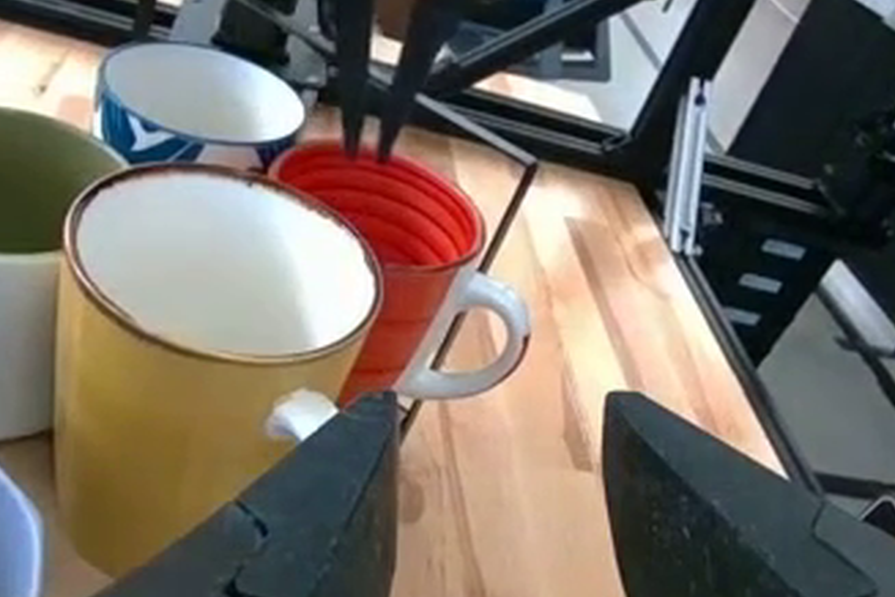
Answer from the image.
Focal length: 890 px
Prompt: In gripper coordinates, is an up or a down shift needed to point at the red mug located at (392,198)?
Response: down

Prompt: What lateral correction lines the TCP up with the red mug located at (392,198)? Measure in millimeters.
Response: left by 28

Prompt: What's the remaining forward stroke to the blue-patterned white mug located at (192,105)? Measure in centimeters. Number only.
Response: 26.7

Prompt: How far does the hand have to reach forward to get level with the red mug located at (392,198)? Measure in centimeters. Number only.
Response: 25.8

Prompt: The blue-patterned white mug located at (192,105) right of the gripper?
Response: no

